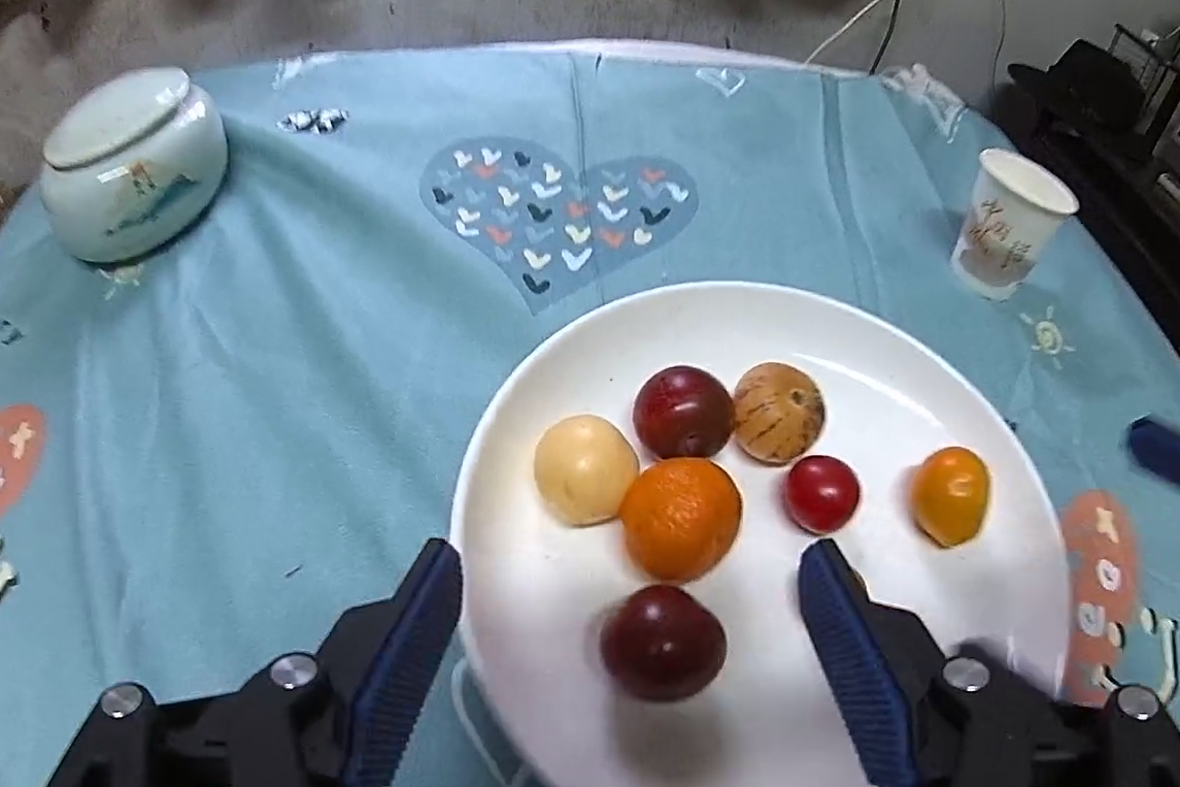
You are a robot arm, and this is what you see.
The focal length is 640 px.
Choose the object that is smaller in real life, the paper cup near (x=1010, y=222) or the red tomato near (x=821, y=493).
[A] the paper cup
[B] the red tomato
[B]

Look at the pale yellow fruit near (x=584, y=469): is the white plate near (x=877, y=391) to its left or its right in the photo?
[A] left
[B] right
[B]

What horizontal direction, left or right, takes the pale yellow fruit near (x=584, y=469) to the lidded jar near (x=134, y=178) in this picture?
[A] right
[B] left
[B]

